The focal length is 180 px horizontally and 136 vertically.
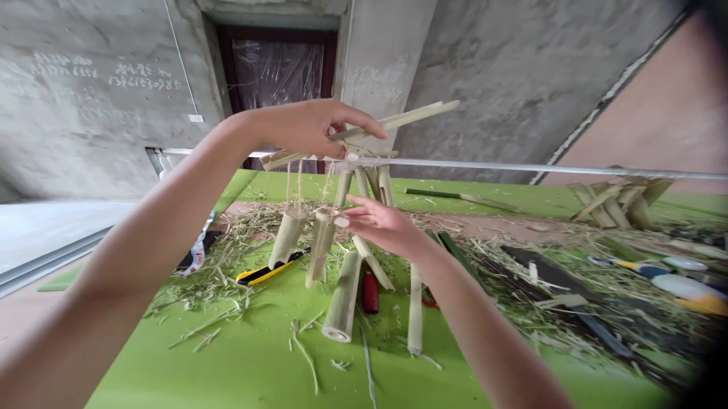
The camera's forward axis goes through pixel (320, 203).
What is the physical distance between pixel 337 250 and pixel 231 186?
77.8 cm

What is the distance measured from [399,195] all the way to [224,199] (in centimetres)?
87.1

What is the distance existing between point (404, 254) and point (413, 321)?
0.213 meters

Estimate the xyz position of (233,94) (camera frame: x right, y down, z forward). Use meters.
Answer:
(-0.813, -1.361, 1.697)

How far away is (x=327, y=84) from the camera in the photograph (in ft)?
5.513

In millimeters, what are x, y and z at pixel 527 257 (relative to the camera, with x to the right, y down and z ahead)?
(581, 200, 506)

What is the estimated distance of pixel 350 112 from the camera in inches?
6.59

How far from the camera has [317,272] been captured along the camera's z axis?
14.30 inches

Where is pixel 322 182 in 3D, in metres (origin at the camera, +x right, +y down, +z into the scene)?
(0.011, -0.167, 1.069)

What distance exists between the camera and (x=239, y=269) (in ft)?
1.345

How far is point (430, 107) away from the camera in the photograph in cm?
22.6

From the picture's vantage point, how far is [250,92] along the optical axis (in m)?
1.711

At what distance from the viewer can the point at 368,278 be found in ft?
1.260

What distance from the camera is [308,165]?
7.052 ft

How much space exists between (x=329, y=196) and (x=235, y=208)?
0.403 m

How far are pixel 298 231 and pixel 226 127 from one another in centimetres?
19.9

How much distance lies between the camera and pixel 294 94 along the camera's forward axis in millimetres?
1722
